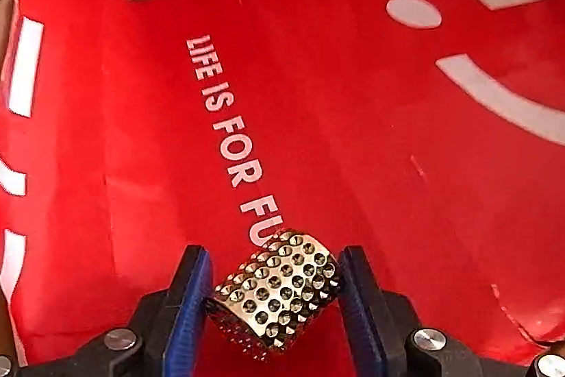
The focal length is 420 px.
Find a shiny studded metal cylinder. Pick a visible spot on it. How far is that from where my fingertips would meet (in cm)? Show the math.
Where the fingertips would meet: at (270, 261), depth ≈ 13.1 cm
Shiny studded metal cylinder: at (273, 296), depth ≈ 9.9 cm
Forward = object depth - fingertip depth = 9.9 - 13.1 = -3.2 cm
Right of the fingertips ≈ 0.1 cm
Down from the fingertips ≈ 0.1 cm
Total distance = √(forward² + right² + down²) = √((-3.2)² + 0.1² + 0.1²) = 3.2 cm
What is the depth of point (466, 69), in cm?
18.5
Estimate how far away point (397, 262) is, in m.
0.133
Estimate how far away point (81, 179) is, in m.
0.138
